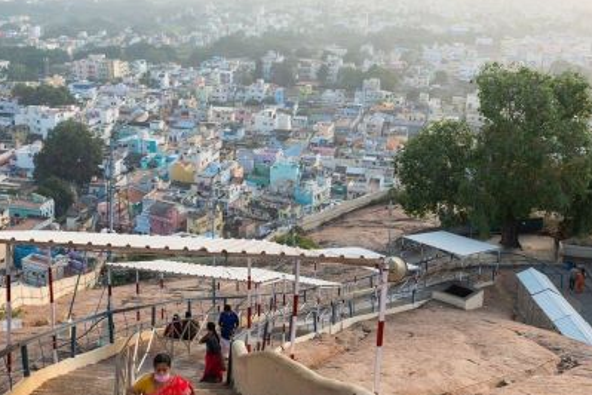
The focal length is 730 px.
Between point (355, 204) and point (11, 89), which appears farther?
point (11, 89)

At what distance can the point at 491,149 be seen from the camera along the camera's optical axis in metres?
17.8

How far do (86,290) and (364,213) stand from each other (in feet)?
39.0

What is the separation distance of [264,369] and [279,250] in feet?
4.80

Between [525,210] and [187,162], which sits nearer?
[525,210]

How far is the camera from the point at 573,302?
53.0ft

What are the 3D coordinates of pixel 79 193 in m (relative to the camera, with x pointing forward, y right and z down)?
(45.09, -13.61, -0.23)

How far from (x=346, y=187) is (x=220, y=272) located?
33377mm

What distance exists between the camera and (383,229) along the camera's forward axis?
2309 centimetres

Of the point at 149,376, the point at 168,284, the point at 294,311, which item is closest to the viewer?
the point at 149,376

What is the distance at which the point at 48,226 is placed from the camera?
3465 cm

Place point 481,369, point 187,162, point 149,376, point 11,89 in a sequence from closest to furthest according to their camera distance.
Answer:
1. point 149,376
2. point 481,369
3. point 187,162
4. point 11,89

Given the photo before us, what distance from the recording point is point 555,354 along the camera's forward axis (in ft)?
37.0

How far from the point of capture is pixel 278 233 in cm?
2236

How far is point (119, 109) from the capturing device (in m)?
69.4

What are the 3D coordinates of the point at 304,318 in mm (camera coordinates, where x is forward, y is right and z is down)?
(12303, 142, 2030)

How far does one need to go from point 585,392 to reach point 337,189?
35688 mm

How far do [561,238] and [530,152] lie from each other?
3.40 metres

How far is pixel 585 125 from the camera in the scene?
57.5 ft

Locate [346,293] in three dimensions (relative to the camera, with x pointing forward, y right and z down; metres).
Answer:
(14.84, 1.01, 1.93)

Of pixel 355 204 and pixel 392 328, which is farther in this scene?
pixel 355 204

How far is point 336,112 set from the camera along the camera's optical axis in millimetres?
74433

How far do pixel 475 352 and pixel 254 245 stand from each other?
19.1 ft
